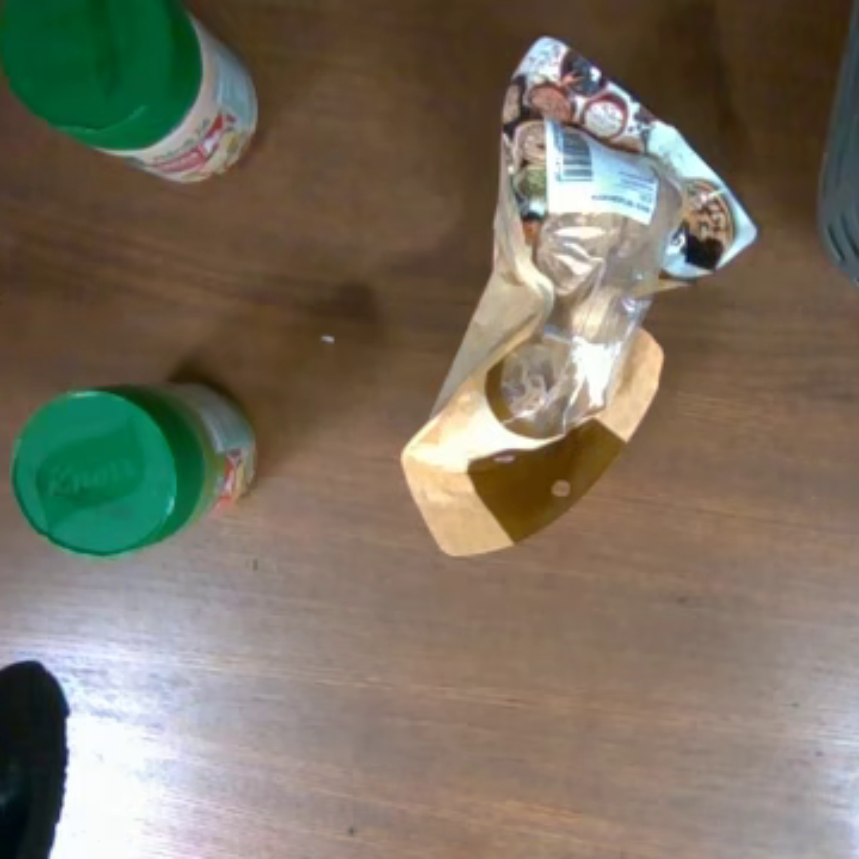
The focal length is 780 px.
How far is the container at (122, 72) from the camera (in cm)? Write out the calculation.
Actual size ≈ 9.2 cm
Opposite edges: (15, 90), (254, 90)
Size in pixels = 254 − 15 = 239 px
Depth = focal length × actual size ÷ size in pixels = 780 × 9.2 ÷ 239 = 30.0 cm
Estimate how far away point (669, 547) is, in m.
0.374
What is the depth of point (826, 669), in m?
0.377
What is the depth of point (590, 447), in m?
0.338
